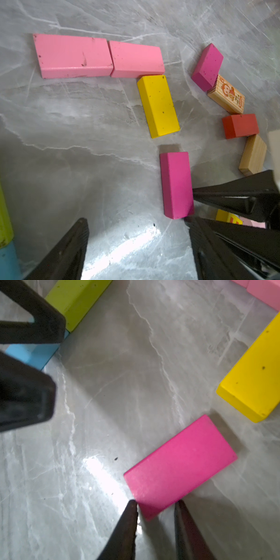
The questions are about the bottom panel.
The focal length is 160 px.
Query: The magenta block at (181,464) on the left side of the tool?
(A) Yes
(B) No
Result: (B)
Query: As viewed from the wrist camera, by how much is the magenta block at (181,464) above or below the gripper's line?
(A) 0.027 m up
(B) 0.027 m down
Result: (A)
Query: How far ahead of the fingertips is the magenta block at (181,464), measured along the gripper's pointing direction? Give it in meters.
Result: 0.006 m.
